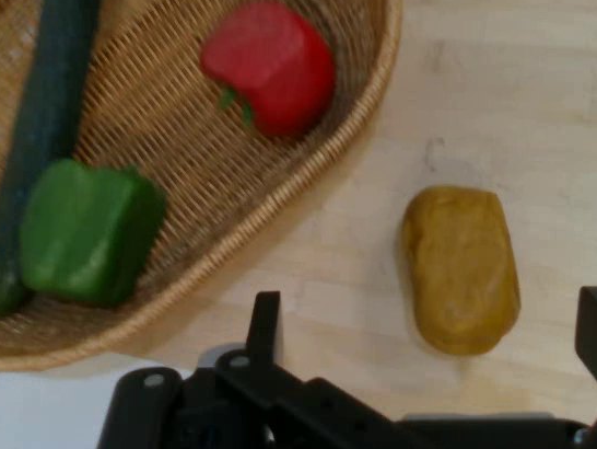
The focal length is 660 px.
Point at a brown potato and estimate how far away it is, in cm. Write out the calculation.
Pixel: (459, 267)
Endpoints: (439, 185), (478, 354)
Apparent span = √((478 − 439)² + (354 − 185)²) = 173 px
Actual span ≈ 9.0 cm
Distance from the camera = focal length × actual span ÷ apparent span = 660 × 9.0 ÷ 173 = 34.3 cm
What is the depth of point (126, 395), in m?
0.118
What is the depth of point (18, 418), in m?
0.417
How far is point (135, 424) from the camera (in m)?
0.109
